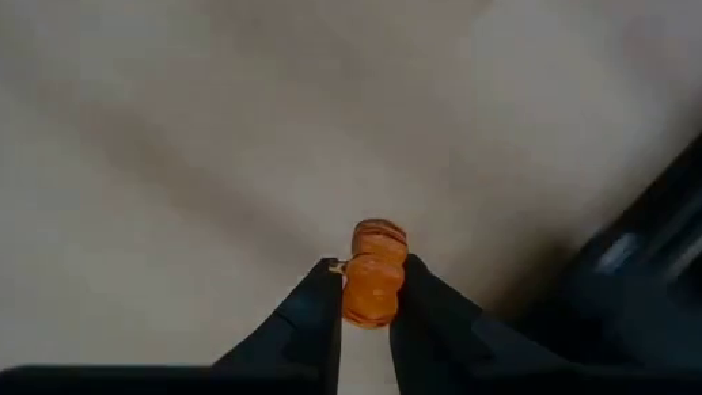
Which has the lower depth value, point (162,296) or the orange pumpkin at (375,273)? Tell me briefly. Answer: The orange pumpkin at (375,273) is the nearer one.
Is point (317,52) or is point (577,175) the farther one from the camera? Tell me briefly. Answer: I think point (577,175).
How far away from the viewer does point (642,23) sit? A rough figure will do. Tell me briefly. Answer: Point (642,23) sits about 18 cm away.
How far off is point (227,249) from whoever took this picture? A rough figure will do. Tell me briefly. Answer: 17 cm from the camera.
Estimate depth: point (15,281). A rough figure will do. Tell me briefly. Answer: It's roughly 16 cm from the lens.
